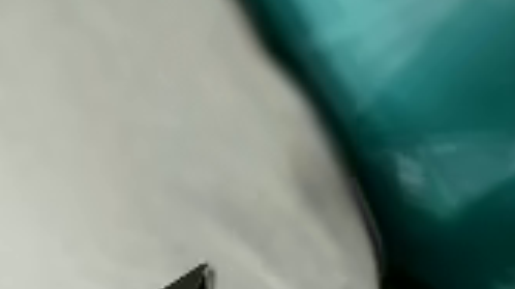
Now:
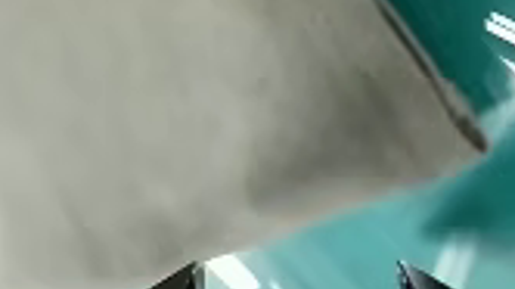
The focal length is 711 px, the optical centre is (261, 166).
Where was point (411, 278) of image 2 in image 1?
on the gripper
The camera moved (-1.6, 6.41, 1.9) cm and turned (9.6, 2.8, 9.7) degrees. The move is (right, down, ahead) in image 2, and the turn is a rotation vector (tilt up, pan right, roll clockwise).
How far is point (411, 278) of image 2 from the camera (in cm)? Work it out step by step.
Same point in image 1: it moves with the camera, so can't triangulate
Estimated depth ≈ 15.2 cm
